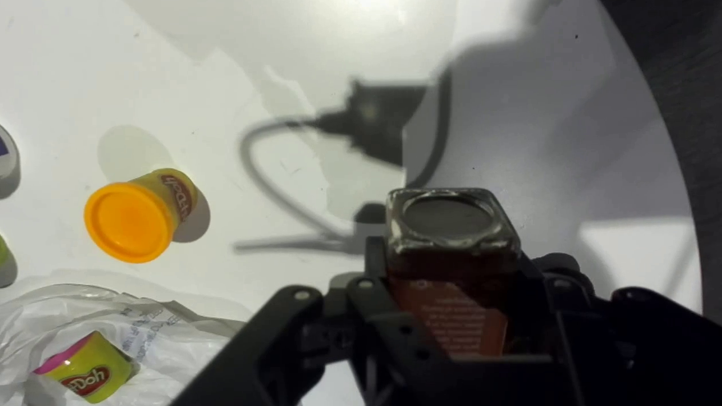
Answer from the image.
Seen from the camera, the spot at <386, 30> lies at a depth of 9.8 in.
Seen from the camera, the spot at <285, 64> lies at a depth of 10.3 in.
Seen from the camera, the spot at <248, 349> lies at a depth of 3.8 in.
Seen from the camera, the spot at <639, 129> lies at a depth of 10.1 in.
